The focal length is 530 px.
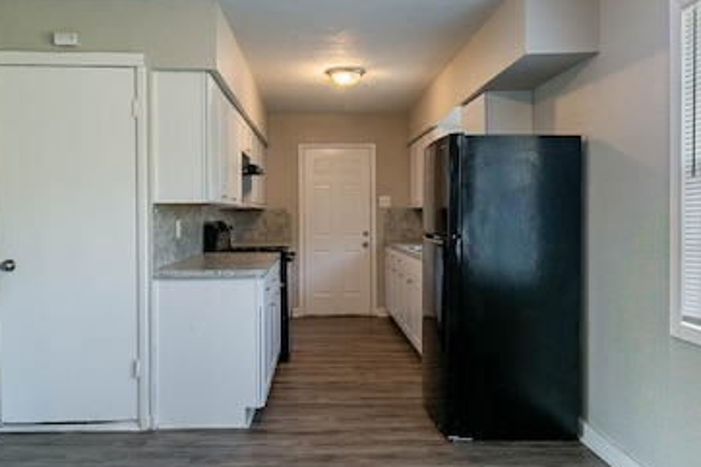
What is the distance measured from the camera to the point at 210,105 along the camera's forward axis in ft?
9.87

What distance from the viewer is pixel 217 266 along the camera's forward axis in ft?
10.6

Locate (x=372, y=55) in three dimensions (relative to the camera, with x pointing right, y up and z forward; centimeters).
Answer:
(15, 132, 390)

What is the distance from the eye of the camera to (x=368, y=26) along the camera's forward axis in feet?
10.7

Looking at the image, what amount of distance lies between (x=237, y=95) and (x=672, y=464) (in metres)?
3.12

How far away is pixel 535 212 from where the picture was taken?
2847 mm

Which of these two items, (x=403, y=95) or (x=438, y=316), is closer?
(x=438, y=316)

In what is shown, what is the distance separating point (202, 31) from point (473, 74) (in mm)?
1728

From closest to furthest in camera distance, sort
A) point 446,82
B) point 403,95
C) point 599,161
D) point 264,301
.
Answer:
point 599,161
point 264,301
point 446,82
point 403,95

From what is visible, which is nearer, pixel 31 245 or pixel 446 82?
pixel 31 245

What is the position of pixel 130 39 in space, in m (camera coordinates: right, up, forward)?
(-1.22, 1.07, 2.83)

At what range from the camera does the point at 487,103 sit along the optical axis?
3.42 m

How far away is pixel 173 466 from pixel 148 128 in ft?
5.77

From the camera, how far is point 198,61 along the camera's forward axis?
288 centimetres

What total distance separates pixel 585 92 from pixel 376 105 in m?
3.17

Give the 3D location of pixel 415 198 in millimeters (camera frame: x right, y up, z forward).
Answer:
(702, 398, 5998)

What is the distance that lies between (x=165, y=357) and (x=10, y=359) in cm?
83

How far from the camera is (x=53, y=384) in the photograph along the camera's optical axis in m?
2.83

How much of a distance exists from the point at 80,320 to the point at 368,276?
388cm

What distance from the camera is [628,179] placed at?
8.20ft

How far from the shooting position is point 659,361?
2.32 meters

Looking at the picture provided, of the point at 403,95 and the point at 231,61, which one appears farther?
the point at 403,95

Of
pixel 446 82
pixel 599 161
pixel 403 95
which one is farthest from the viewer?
pixel 403 95
